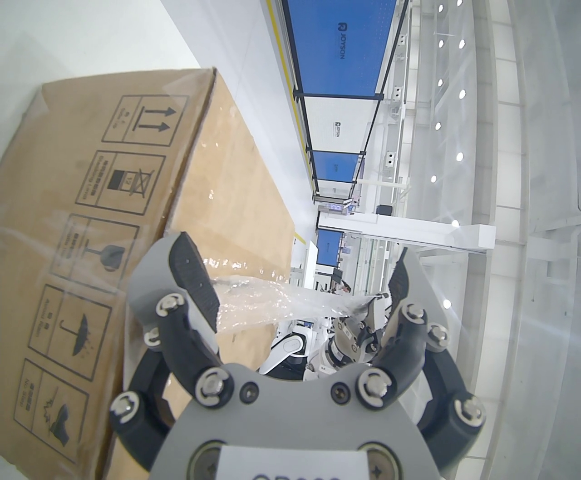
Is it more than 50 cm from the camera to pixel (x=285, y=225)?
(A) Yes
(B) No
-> B
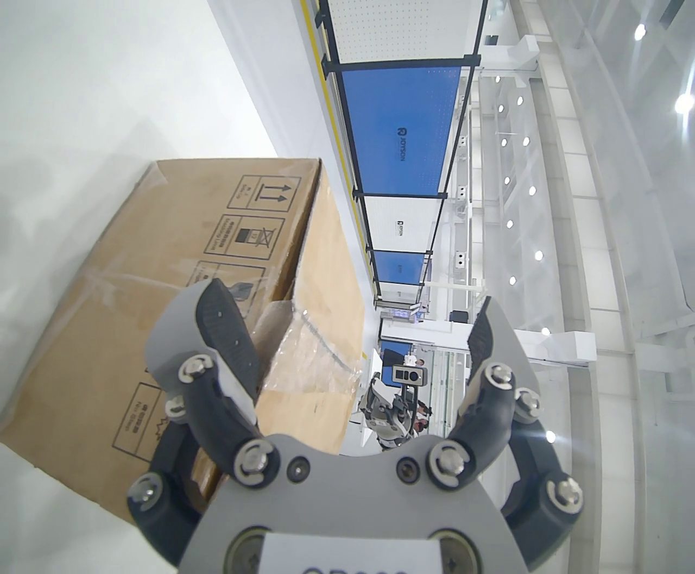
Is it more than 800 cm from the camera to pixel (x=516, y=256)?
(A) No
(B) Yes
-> A
